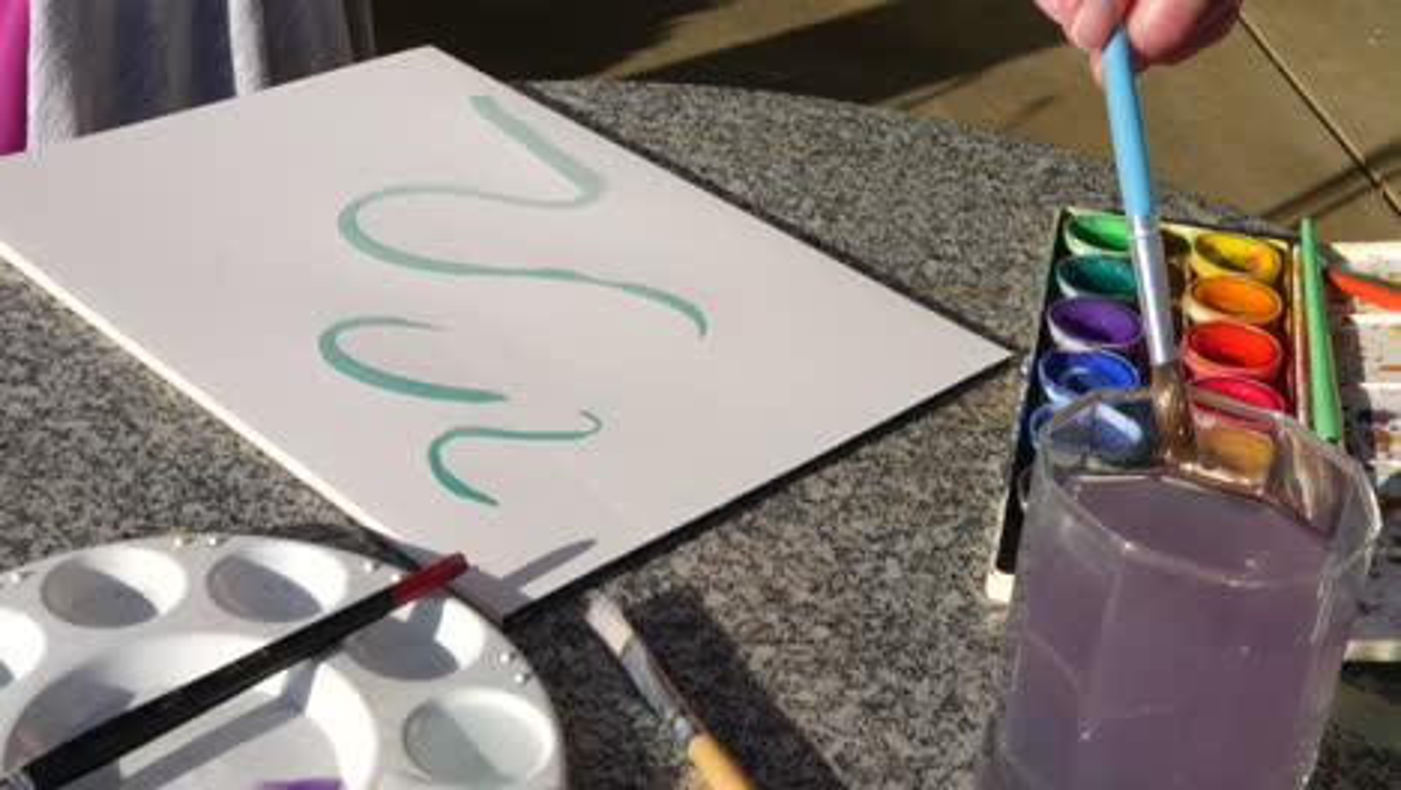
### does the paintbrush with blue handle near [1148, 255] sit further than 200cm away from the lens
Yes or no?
no

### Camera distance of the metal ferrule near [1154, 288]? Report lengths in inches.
~29.0in

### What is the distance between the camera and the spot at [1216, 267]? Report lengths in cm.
~86.6cm

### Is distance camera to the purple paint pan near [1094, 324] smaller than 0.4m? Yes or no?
no

